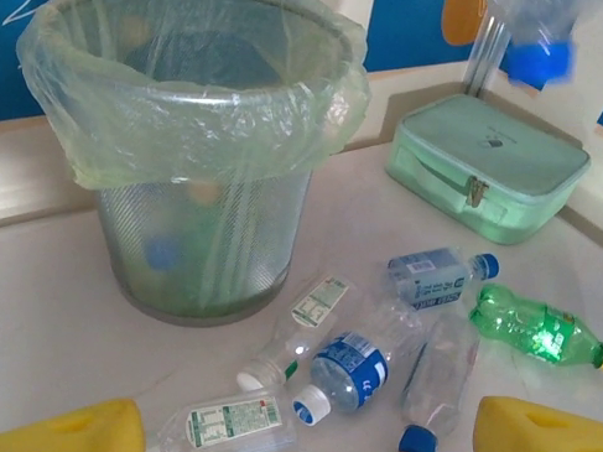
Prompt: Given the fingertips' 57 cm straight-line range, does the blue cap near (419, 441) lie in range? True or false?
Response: true

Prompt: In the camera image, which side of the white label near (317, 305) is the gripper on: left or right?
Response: left

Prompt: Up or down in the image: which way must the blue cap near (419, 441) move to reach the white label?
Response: up

